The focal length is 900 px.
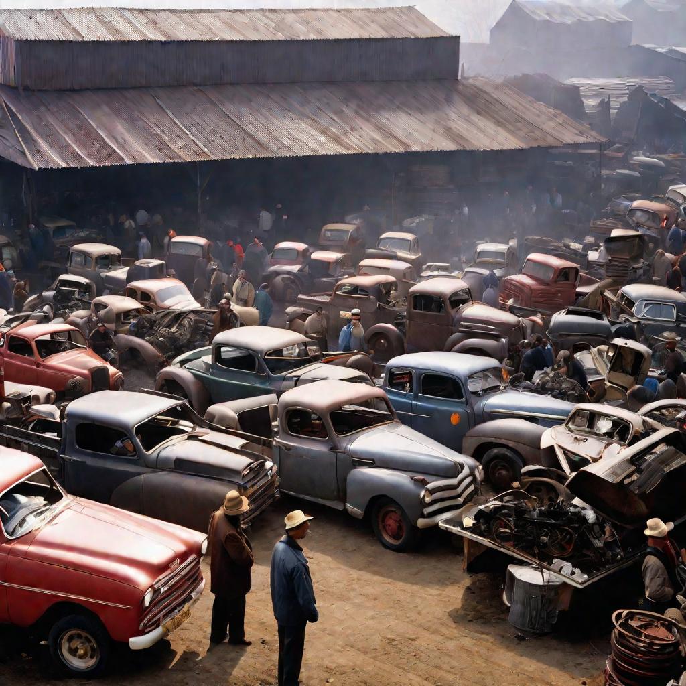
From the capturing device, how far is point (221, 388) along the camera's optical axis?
13.1 metres

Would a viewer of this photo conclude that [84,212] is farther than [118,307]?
Yes

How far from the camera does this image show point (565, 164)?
38875 millimetres

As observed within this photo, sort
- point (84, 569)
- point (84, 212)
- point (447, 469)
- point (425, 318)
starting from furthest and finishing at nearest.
point (84, 212)
point (425, 318)
point (447, 469)
point (84, 569)

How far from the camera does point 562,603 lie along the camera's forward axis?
810cm

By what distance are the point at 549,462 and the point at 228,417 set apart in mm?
3968

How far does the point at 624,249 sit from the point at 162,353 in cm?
1115

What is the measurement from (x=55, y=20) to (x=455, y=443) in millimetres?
23806

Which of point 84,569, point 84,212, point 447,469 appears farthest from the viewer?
point 84,212

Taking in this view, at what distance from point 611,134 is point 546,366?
3856 centimetres

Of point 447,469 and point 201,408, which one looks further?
point 201,408

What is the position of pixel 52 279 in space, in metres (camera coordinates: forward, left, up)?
(23.92, 7.70, 1.68)

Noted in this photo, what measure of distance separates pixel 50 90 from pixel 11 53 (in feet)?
5.09

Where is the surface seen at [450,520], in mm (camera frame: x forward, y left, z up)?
(9352, -1115, -1844)

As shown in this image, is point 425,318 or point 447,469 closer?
point 447,469

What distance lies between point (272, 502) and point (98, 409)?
2.23 meters

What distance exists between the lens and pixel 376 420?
36.1 ft

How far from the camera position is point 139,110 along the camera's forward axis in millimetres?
28516

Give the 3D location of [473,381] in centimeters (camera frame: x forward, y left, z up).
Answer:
(1204, -175, -51)

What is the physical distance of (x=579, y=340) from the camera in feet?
52.4

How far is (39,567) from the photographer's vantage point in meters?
7.34

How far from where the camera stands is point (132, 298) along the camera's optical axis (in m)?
18.4

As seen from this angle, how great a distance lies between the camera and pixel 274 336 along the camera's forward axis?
43.2 feet
